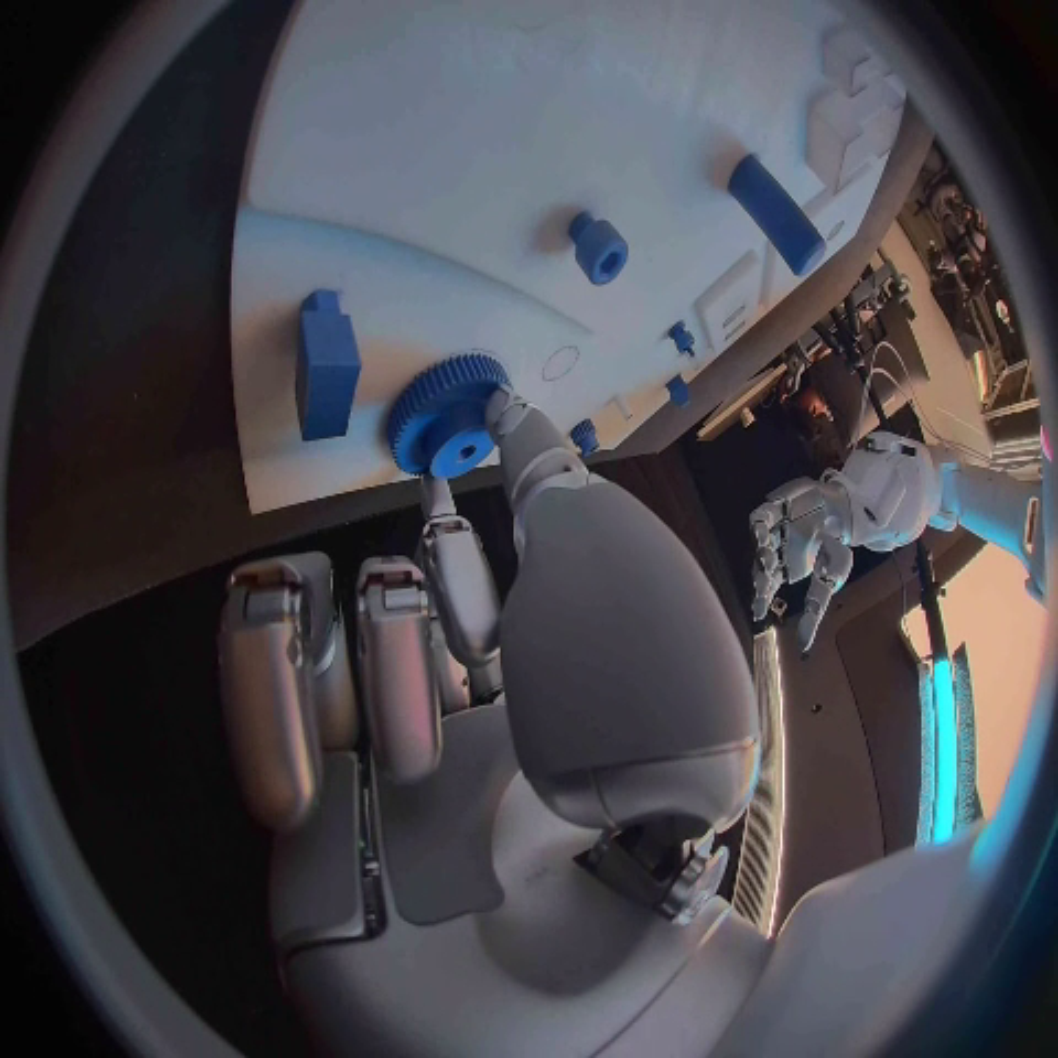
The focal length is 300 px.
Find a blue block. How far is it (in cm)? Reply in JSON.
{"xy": [329, 358], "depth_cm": 5.3}
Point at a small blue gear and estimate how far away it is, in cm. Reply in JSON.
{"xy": [439, 428], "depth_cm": 11.6}
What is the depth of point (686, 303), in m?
0.154
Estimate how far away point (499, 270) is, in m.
0.078
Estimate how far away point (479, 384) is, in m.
0.112
